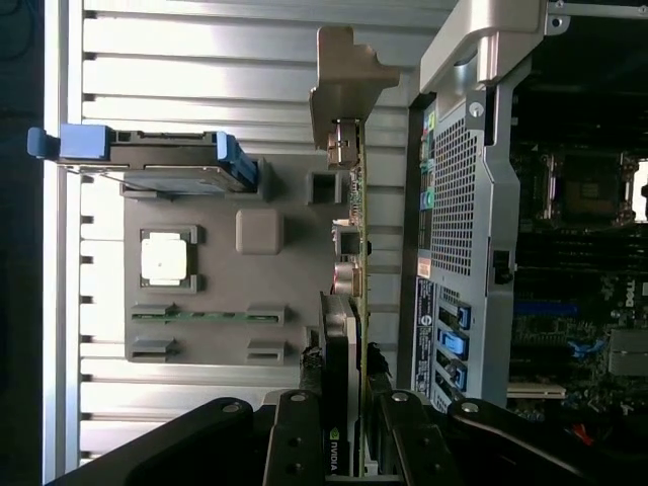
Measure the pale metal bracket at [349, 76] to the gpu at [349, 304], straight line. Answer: around 80 mm
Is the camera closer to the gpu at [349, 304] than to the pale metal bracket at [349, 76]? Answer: no
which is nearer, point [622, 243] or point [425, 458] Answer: point [425, 458]
